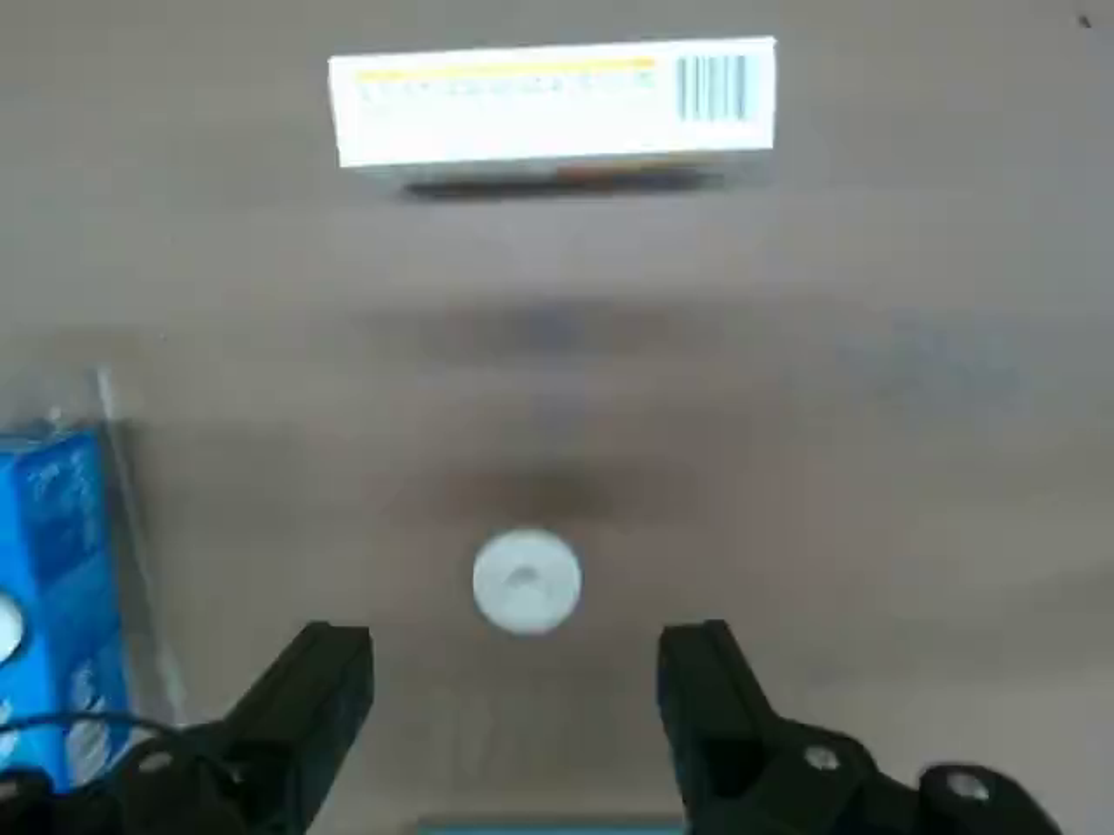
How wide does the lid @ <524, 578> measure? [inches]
2.4
